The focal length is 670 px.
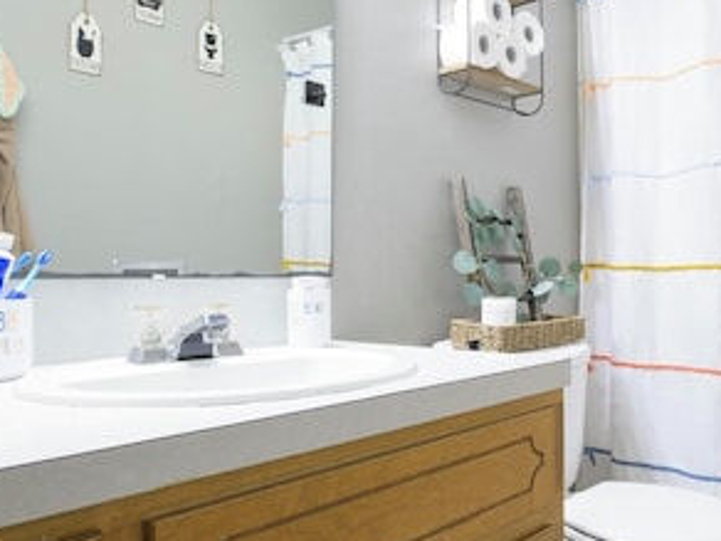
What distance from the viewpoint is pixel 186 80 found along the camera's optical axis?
1.19 metres

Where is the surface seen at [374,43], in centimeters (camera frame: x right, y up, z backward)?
(4, 49, -145)

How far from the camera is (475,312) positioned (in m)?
1.65

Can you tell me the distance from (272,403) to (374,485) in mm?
145

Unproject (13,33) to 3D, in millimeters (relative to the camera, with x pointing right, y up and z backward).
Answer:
(-460, 328, -1036)

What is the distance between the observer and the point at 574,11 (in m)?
1.98

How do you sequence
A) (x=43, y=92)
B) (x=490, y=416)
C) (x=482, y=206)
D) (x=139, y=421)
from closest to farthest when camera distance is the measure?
(x=139, y=421), (x=490, y=416), (x=43, y=92), (x=482, y=206)

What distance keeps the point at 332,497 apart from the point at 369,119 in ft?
3.03

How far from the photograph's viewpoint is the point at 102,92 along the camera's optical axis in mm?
1114

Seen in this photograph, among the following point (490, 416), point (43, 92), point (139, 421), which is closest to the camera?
point (139, 421)

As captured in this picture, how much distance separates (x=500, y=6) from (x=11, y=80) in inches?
40.6

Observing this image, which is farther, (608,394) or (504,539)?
(608,394)

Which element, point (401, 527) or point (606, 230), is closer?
point (401, 527)

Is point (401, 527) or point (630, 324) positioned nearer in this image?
point (401, 527)

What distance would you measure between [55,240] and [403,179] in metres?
0.70

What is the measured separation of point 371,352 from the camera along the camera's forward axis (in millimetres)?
1199

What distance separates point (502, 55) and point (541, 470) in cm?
101

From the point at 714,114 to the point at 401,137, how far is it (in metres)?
0.88

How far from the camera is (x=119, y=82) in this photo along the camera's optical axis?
1129 millimetres

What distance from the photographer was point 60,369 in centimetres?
104

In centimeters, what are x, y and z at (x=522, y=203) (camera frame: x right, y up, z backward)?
(45, 18, -175)

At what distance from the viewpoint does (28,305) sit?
956mm

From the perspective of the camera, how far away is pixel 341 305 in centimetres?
141
